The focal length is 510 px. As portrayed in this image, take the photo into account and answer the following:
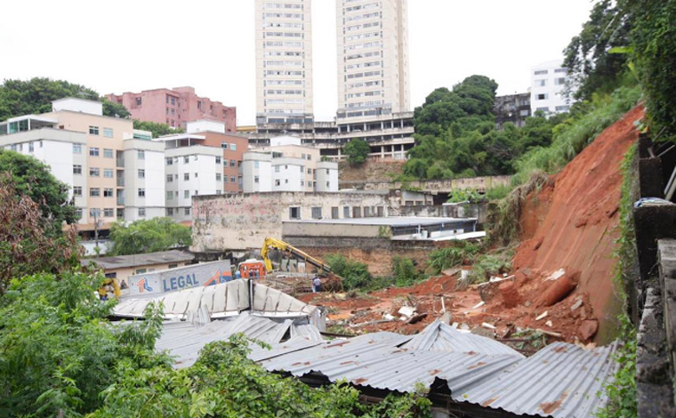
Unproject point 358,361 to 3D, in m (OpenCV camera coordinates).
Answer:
(0.29, 2.12, 7.12)

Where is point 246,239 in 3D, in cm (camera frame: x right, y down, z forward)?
(-551, 185, 3092)

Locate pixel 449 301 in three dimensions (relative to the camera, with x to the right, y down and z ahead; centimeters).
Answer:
(341, 282, 1566)

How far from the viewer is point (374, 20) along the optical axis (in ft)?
253

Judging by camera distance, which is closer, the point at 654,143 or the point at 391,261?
the point at 654,143

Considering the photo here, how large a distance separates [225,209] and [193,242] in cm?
360

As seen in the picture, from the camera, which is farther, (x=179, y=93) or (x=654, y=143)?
(x=179, y=93)

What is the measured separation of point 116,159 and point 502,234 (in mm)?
33009

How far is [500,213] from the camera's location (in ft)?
67.8

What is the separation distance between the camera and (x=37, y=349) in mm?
4398

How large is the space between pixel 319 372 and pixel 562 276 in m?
7.12

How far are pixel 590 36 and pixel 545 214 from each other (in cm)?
807

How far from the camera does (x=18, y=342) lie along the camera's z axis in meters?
4.42

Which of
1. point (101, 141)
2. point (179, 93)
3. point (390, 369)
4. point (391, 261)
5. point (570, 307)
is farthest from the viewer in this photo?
point (179, 93)

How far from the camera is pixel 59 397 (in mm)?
4020

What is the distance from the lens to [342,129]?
2916 inches

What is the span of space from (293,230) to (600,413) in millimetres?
24921

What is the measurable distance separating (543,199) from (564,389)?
13.4m

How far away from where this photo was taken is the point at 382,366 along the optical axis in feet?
22.7

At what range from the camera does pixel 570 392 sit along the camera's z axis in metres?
5.66

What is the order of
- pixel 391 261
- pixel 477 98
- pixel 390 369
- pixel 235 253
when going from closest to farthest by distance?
pixel 390 369
pixel 391 261
pixel 235 253
pixel 477 98

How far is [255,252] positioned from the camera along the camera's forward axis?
97.9 ft

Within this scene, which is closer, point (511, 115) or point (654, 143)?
point (654, 143)
